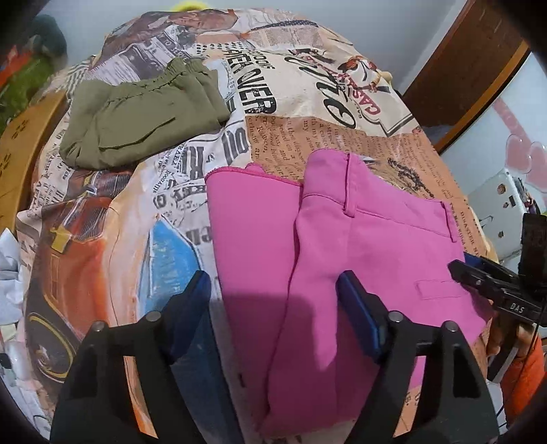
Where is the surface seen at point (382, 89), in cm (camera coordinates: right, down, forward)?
(22.3, -27.1, 33.0)

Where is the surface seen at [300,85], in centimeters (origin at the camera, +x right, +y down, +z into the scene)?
(3.8, -19.6, 26.0)

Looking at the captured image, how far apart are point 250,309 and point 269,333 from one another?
0.01 meters

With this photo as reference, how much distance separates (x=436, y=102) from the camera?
4.342 feet

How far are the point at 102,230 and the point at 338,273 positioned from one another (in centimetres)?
24.3

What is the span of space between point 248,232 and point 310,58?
497 mm

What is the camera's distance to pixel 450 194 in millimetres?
285

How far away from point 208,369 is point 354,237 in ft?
0.38

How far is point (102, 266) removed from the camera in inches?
5.53

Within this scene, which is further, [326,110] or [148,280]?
[326,110]

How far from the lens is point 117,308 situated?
0.11 meters

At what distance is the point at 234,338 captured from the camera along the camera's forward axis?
0.09 metres

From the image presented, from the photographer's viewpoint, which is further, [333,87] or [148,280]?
[333,87]

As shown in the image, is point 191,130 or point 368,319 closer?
point 368,319

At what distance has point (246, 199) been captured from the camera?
0.13 metres

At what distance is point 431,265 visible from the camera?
0.438 ft

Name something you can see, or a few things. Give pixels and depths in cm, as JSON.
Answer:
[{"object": "printed bedspread", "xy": [274, 102], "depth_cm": 23.3}]

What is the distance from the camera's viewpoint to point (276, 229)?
12.2 centimetres
